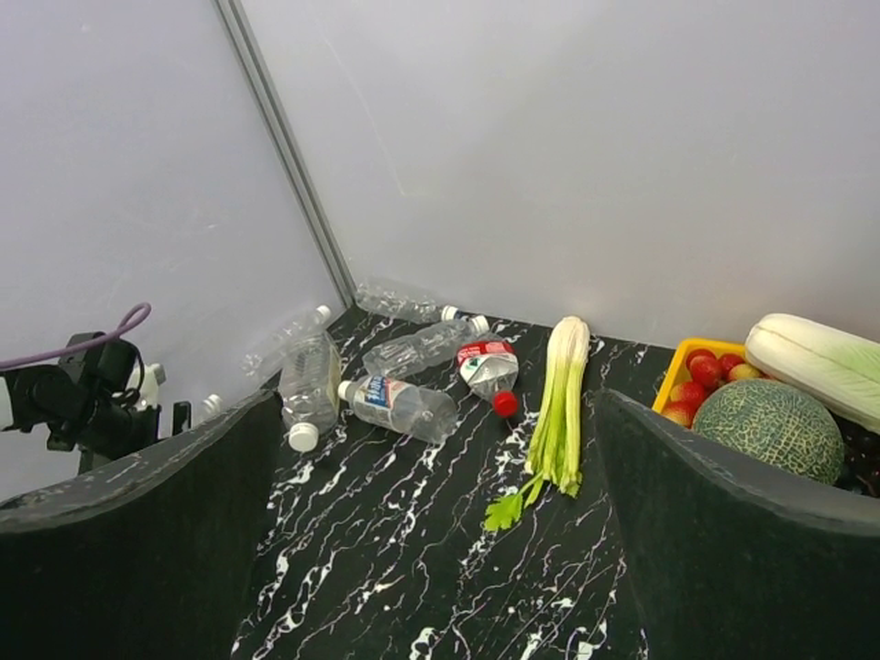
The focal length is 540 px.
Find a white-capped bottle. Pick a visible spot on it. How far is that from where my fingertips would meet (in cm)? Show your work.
Where the fingertips would meet: pixel (439, 406), depth ≈ 14.9 cm
White-capped bottle: pixel (422, 413), depth ≈ 73.1 cm
Ahead = object depth - fingertip depth = 73.1 - 14.9 = 58.2 cm
Right of the fingertips ≈ -2.9 cm
Down from the fingertips ≈ 8.5 cm
Distance = √(ahead² + right² + down²) = √(58.2² + (-2.9)² + 8.5²) = 58.9 cm
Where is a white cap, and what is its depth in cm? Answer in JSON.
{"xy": [304, 433], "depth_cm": 76.1}
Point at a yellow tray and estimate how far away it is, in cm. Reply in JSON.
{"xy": [677, 374], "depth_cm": 66.6}
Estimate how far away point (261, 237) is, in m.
0.97
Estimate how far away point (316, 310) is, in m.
1.09
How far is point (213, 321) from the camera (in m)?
0.93
